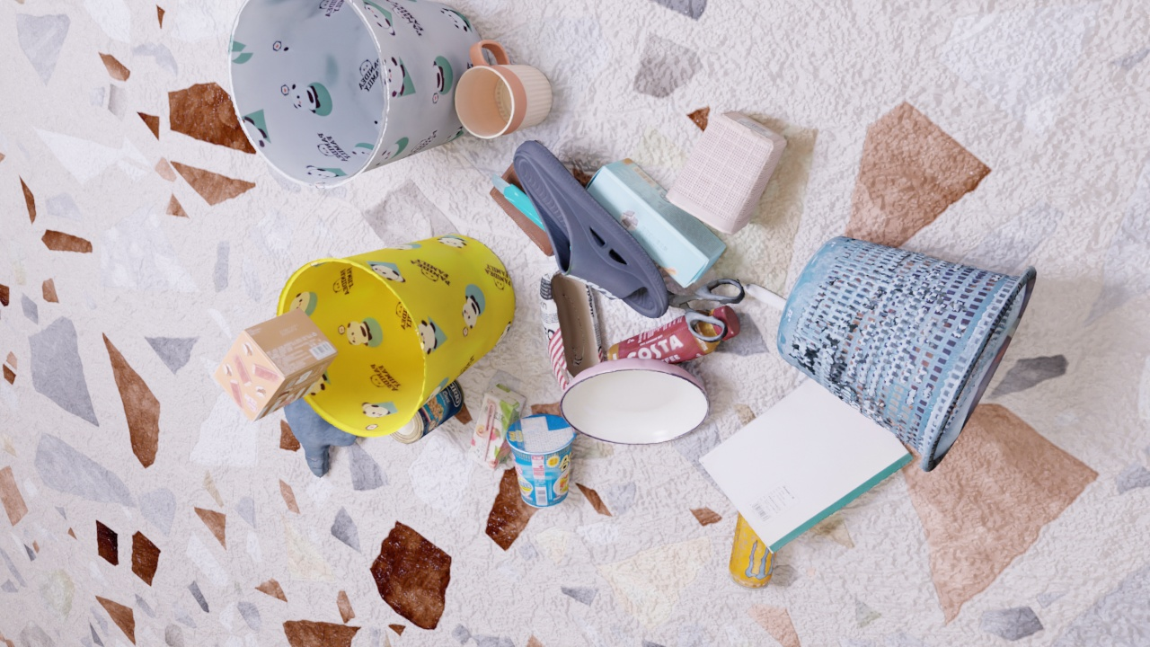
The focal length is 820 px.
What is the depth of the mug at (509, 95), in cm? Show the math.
Opposite edges: (492, 40), (492, 138)
True size ≈ 12.2 cm
Apparent size = 138 - 40 = 98 px
Distance = focal length · true size / apparent size = 820 · 12.2 / 98 = 102.1 cm
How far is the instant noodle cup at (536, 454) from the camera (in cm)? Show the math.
Opposite edges: (540, 413), (540, 507)
True size ≈ 13.5 cm
Apparent size = 507 - 413 = 94 px
Distance = focal length · true size / apparent size = 820 · 13.5 / 94 = 117.8 cm
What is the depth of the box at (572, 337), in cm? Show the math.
Opposite edges: (550, 273), (570, 383)
True size ≈ 15.1 cm
Apparent size = √((570 - 550)² + (383 - 273)²) = 112 px
Distance = focal length · true size / apparent size = 820 · 15.1 / 112 = 110.6 cm
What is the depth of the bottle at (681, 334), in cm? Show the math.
Opposite edges: (606, 359), (735, 314)
True size ≈ 17.5 cm
Apparent size = √((735 - 606)² + (359 - 314)²) = 137 px
Distance = focal length · true size / apparent size = 820 · 17.5 / 137 = 104.7 cm
